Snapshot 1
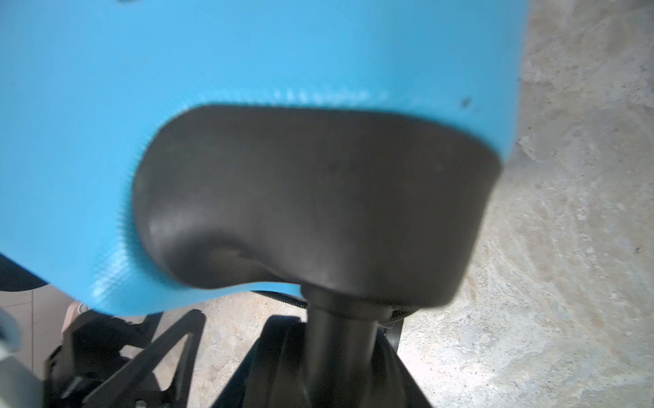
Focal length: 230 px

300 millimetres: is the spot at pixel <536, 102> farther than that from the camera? no
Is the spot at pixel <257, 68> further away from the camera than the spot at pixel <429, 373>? no
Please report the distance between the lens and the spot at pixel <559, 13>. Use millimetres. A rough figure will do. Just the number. 195
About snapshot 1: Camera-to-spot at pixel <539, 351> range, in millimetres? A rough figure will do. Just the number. 194
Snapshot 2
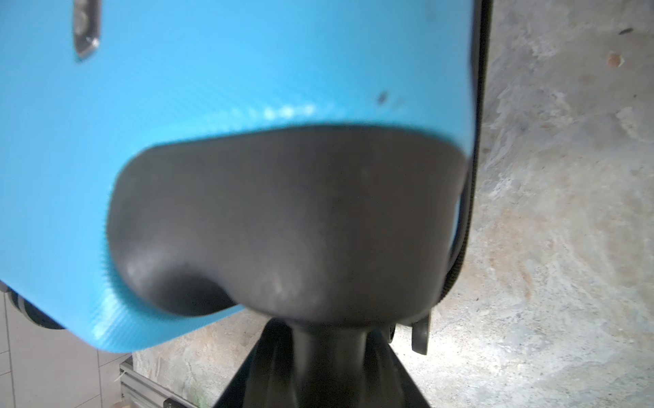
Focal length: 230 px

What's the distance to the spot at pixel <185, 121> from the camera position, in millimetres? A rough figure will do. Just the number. 45
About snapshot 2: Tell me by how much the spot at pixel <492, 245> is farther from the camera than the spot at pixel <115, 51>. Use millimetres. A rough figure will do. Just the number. 143
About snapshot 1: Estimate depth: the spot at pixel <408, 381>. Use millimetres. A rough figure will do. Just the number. 65
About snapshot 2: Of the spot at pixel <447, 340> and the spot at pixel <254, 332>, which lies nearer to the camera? spot at pixel <447, 340>
